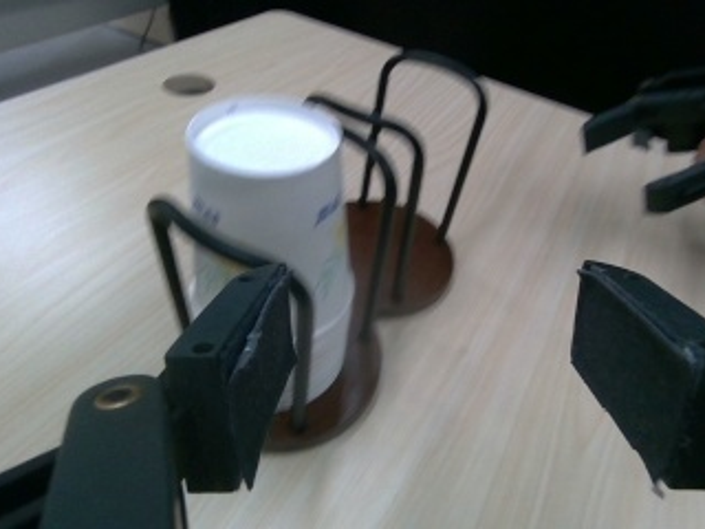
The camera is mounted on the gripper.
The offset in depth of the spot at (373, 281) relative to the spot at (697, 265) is -4.8 inches.
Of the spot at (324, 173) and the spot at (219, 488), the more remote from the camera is the spot at (324, 173).
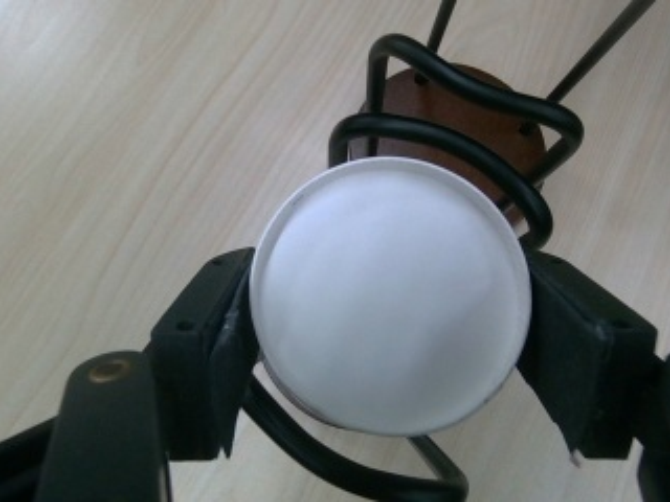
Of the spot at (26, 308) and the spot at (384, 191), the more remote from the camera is the spot at (26, 308).
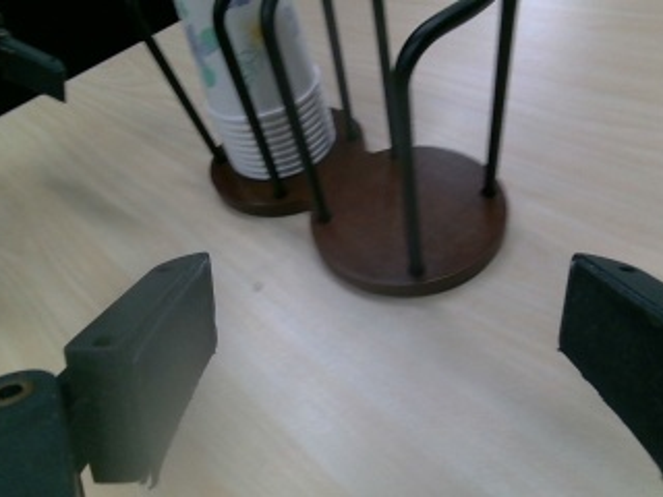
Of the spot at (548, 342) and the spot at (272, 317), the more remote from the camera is the spot at (272, 317).
